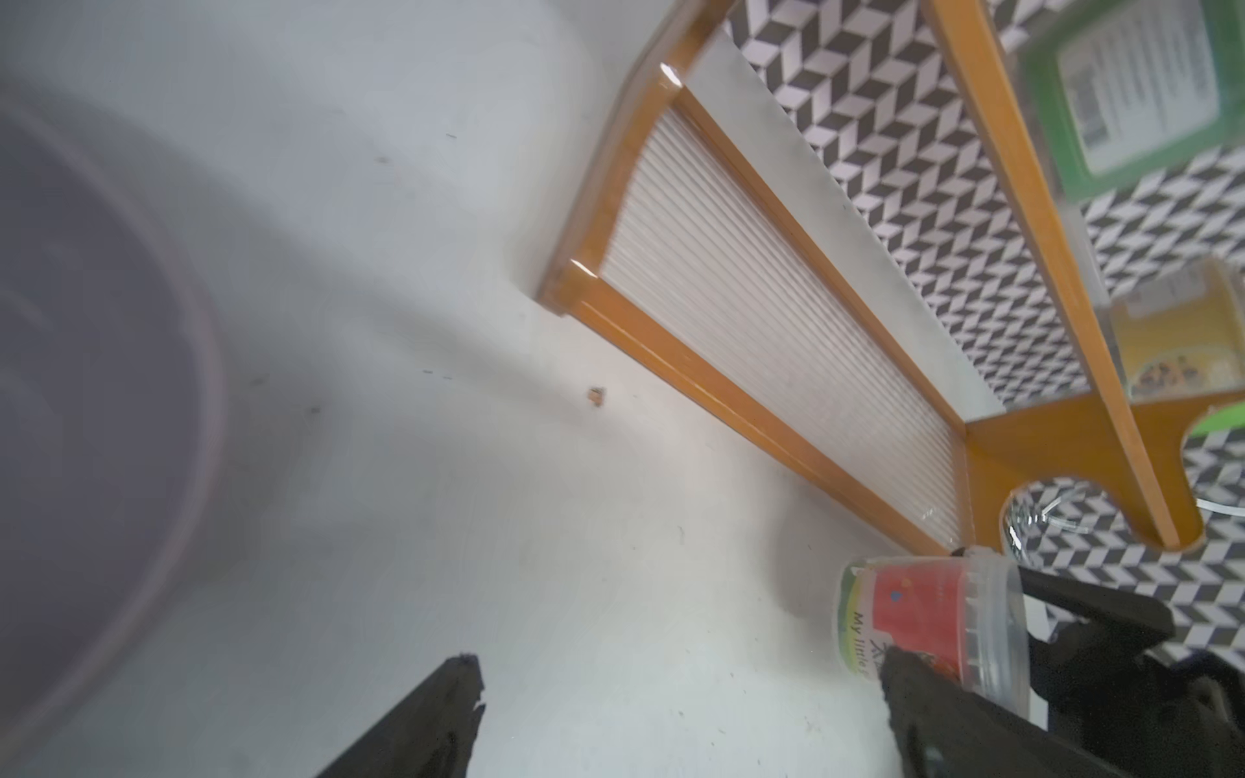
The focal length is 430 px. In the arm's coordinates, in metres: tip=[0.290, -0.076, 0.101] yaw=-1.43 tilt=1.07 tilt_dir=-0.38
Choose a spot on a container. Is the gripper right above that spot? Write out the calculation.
Container: pixel (940, 606)
Going straight down, the gripper lands at: (502, 644)
Gap right in the picture: about 0.143 m
Gap up in the picture: about 0.011 m
Picture right, in the arm's axes = (cos(yaw), sin(yaw)) = (cos(-1.43), sin(-1.43)) = (0.140, -0.990)
Picture up, in the arm's axes = (-sin(yaw), cos(yaw)) = (0.990, 0.140)
Move = gap right * picture right + gap up * picture up = 0.143 * (0.140, -0.990) + 0.011 * (0.990, 0.140) = (0.031, -0.140) m
Target = tip + move = (0.290, -0.076) + (0.031, -0.140) = (0.321, -0.216) m
Length of the move = sqrt(0.031^2 + (-0.140)^2) = 0.143 m
Lined up (within 0.02 m)? 0.143 >= 0.02, so no
